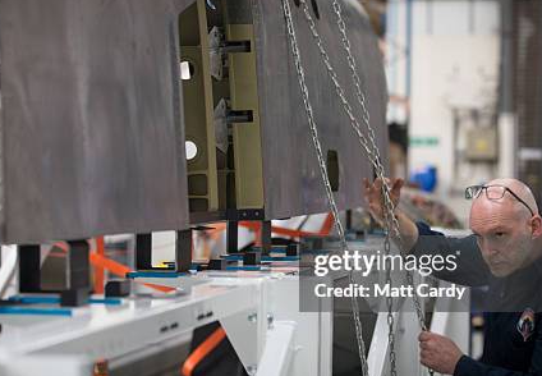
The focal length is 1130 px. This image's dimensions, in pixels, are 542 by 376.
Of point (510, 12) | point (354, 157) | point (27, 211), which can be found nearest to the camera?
point (27, 211)

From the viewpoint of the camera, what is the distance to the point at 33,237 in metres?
2.84

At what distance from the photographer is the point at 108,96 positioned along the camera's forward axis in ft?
10.5

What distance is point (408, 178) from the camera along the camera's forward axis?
64.0ft

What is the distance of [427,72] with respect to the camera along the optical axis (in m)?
20.3

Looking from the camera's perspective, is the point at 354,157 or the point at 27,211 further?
the point at 354,157

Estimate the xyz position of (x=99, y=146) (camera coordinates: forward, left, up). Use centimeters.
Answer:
(313, 48, 12)

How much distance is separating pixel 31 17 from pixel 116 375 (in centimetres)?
728

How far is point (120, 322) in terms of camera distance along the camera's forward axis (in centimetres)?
280

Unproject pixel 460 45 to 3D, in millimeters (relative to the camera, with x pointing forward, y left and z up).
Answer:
(20459, -3420, 2571)

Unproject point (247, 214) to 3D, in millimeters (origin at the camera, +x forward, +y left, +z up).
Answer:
(4738, 99, -110)

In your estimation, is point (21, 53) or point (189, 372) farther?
point (189, 372)

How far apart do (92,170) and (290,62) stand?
225cm

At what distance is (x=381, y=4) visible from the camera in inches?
650

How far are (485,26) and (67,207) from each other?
61.5 ft

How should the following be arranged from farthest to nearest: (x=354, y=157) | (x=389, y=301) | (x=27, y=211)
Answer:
(x=354, y=157)
(x=389, y=301)
(x=27, y=211)

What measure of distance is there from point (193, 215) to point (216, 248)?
794 centimetres

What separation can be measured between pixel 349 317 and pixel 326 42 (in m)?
1.61

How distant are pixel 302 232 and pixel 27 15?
4.56m

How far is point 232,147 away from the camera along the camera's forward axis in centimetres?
482

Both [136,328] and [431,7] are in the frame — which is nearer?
[136,328]

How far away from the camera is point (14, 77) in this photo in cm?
279

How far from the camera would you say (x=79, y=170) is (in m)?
3.03
